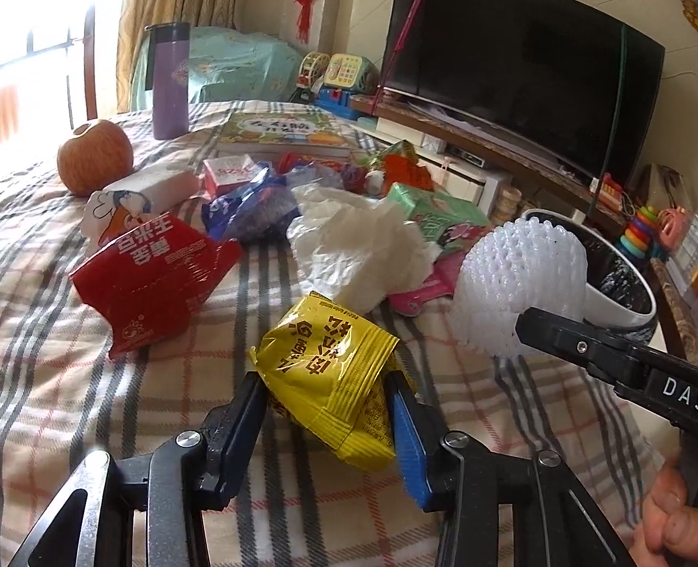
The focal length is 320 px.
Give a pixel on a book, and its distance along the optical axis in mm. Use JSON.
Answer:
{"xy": [280, 133], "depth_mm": 393}

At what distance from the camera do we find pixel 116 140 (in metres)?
0.261

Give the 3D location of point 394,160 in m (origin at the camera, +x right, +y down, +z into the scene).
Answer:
(0.041, -0.108, 0.271)

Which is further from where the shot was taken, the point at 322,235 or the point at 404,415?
the point at 322,235

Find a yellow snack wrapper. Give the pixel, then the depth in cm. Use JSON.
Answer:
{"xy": [332, 367], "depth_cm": 10.8}

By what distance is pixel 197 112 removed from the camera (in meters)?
0.526

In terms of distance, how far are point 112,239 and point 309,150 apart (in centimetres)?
27.6

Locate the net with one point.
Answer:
[521, 277]

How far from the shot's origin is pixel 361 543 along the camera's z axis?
0.096 m

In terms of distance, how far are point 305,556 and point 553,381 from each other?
18.5cm

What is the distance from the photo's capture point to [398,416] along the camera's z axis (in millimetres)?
93

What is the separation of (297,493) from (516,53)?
1.493m

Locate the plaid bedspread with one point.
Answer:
(22, 398)

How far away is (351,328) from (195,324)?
9.7cm

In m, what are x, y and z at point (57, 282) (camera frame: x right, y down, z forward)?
(-0.206, -0.003, 0.162)

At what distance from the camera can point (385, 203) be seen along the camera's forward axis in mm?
161

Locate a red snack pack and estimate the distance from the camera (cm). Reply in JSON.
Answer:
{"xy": [154, 277], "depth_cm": 12.9}

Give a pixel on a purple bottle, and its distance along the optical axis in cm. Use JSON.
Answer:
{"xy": [170, 83], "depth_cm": 36.8}

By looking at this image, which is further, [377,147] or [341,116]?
[341,116]

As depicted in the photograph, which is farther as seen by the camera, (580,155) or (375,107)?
(375,107)

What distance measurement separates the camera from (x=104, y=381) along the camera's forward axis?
0.123m

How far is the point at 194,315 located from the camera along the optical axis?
0.555 ft

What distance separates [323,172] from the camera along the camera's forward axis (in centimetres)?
23.1
